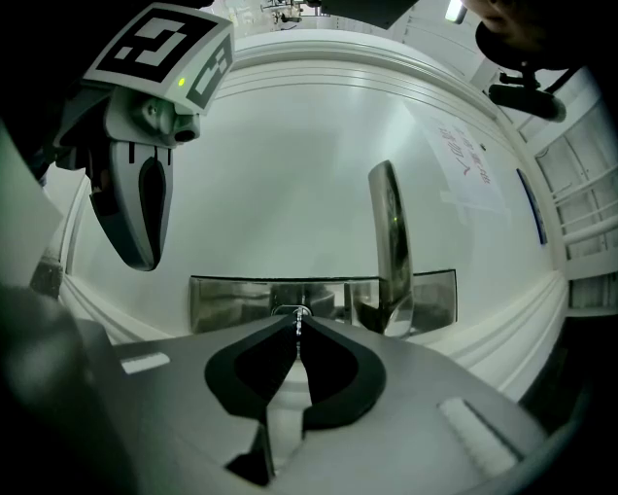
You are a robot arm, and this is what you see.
[request] Is it the lever handle at pixel (390,245) or the lock plate at pixel (230,301) that's closer to the camera? Reply in plain English.
[reply] The lever handle is closest.
[request] The spot at (366,207) is how far from the camera? Give it in centimeters. Reply in plain English.
[reply] Around 17.1 centimetres.
[request] How much is the distance from the lever handle at pixel (390,245) to the lock plate at pixel (230,301)? Give it in centimeters. Reply in plain English.
[reply] It's about 15.7 centimetres.
[request] The spot at (401,313) vs the spot at (185,190), which is nearer the lens? Reply in plain English.
[reply] It looks like the spot at (401,313) is nearer.
[request] I want to know how far the spot at (257,291) is from the camera. Give it in centimeters. Reply in plain English.
[reply] Looks like 14.2 centimetres.
[request] Please tell me the depth of the spot at (389,261) as seen from the camera. Give it in centimeters. Reply in plain English.
[reply] It's 9.4 centimetres away.
